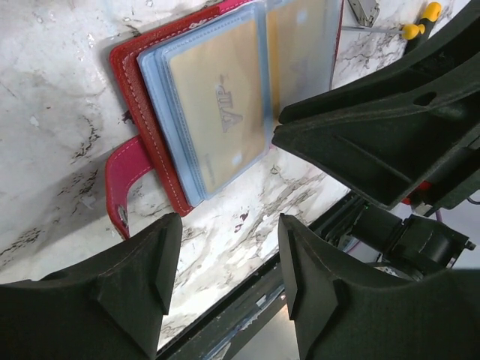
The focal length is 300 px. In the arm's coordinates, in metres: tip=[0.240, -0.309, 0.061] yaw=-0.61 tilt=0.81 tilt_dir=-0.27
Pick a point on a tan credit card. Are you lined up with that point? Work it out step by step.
Tan credit card: pixel (215, 74)
Spot straight below the gripper: (188, 191)
Error right in the picture ≈ 0.023 m
Error up in the picture ≈ 0.061 m
Picture right, in the arm's axes = (cos(yaw), sin(yaw)) = (cos(-0.61), sin(-0.61)) = (0.820, -0.573)
Picture up, in the arm's axes = (-sin(yaw), cos(yaw)) = (0.573, 0.820)
Move = error right × picture right + error up × picture up = 0.023 × (0.820, -0.573) + 0.061 × (0.573, 0.820) = (0.054, 0.037) m
New position = tip + move = (0.240, -0.309) + (0.054, 0.037) = (0.294, -0.272) m
Distance to move = √(0.054² + 0.037²) = 0.065 m
Lined up (within 0.02 m)? 0.065 ≥ 0.02, so no
